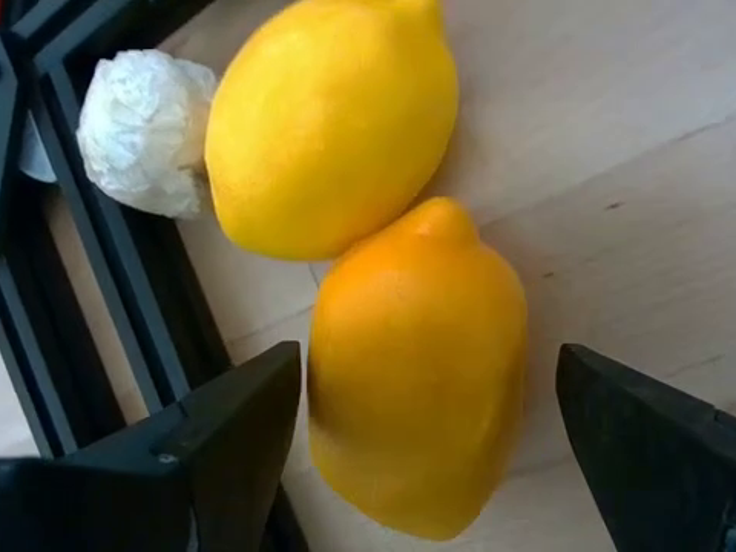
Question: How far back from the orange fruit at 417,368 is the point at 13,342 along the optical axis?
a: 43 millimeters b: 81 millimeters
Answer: b

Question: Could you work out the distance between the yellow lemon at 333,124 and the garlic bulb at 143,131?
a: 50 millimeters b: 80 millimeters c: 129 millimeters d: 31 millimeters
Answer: a

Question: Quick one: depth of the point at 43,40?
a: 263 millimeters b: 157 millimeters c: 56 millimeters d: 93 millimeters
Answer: b

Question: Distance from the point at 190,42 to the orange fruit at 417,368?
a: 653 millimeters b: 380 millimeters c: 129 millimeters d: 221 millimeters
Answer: c

